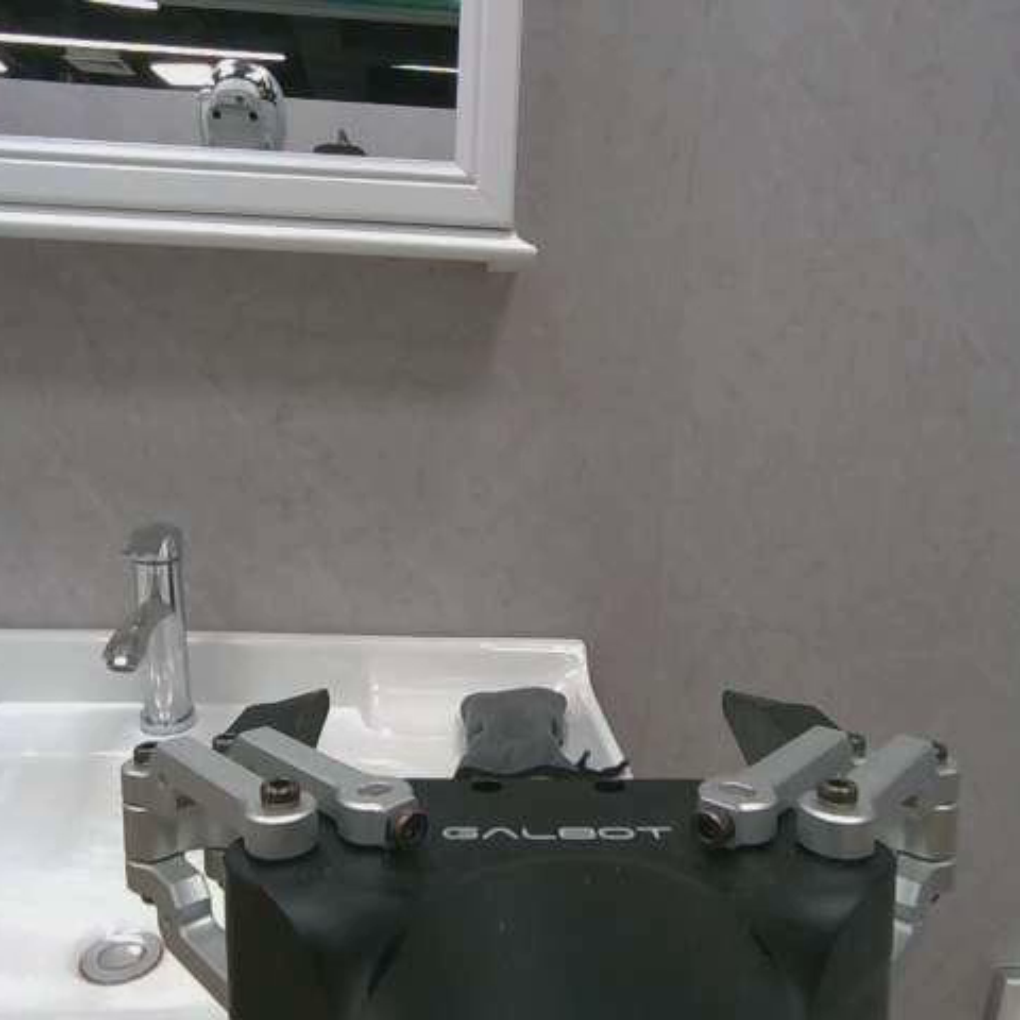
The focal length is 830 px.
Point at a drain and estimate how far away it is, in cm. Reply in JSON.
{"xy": [122, 957], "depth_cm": 66.2}
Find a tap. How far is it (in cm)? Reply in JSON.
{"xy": [149, 638], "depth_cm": 68.9}
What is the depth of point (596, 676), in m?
0.891
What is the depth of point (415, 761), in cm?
74.4
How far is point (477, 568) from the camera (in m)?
0.854
